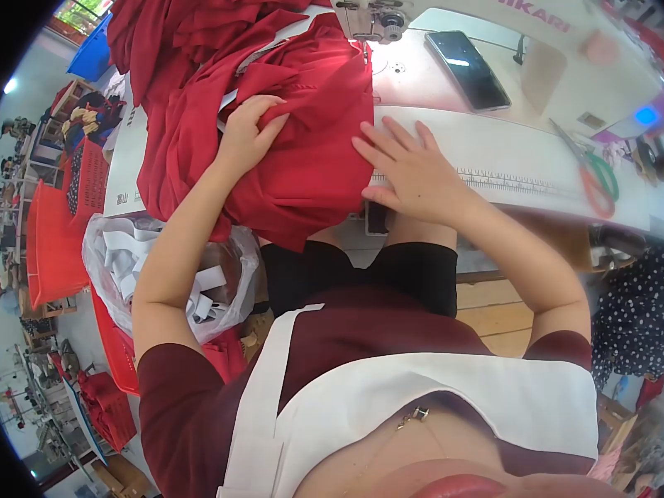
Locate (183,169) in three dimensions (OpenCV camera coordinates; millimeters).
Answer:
(-211, -113, 304)

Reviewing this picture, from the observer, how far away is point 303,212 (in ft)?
1.15

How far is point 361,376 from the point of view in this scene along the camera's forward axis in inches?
6.28

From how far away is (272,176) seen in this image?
1.024 feet

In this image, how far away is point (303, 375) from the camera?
0.569 ft

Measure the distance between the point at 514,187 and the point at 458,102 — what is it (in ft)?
0.46

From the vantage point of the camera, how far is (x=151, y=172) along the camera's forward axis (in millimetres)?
326

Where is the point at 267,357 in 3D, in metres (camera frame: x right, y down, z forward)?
(-0.054, 0.088, 0.191)

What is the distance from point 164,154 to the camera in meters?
0.32

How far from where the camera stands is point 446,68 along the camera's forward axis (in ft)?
0.90

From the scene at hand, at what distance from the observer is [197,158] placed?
0.969ft

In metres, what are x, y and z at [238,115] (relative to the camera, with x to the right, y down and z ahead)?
(-0.118, -0.164, 0.268)

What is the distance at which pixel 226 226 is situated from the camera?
359 mm
